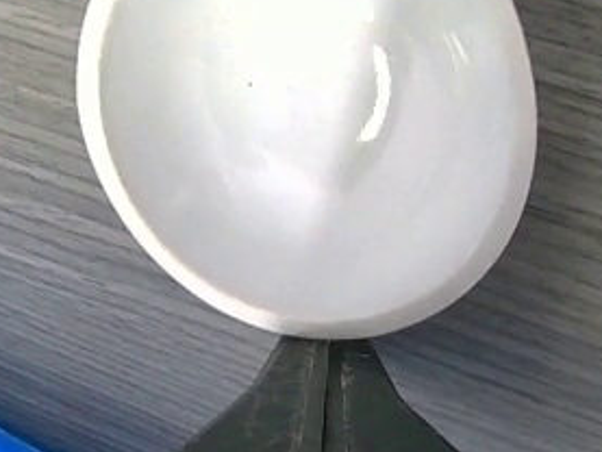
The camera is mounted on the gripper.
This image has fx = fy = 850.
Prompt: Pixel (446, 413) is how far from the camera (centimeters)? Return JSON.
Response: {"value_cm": 15.3}

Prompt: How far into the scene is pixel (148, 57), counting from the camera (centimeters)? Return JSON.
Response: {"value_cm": 12.6}

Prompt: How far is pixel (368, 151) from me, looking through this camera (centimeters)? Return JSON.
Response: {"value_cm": 12.8}

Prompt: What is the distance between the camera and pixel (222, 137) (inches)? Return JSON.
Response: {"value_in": 5.2}

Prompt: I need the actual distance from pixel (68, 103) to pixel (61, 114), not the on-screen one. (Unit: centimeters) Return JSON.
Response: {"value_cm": 0.3}

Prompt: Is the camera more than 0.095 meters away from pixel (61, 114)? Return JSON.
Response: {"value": true}

